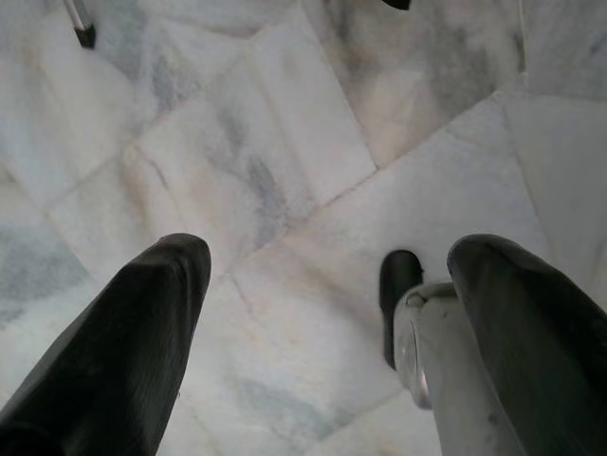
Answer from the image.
Relative to the camera, the surface at (520, 37) sits at a depth of 62 cm.
The depth at the surface at (131, 113) is 66 cm.
The z-distance from the camera to the surface at (276, 240) is 64 cm.
distance from the surface at (131, 113) to the surface at (456, 132) is roughly 55 cm
The camera sees the surface at (479, 112) at a depth of 62 cm.
The vector from the surface at (520, 37) to the surface at (395, 159) has a length of 28 cm.
The estimated depth of the surface at (2, 262) from the camera is 68 cm.
In camera coordinates, the surface at (395, 159) has a depth of 62 cm.
